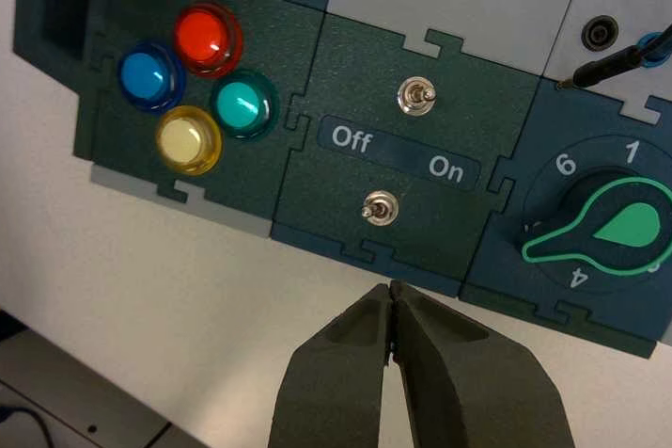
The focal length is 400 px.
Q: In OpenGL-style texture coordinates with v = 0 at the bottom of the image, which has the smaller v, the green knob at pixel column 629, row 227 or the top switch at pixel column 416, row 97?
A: The green knob
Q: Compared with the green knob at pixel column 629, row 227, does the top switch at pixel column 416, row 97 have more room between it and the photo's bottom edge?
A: Yes
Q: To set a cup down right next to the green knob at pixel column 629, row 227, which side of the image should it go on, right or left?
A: Right
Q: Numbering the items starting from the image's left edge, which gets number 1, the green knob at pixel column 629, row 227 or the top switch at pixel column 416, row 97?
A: The top switch
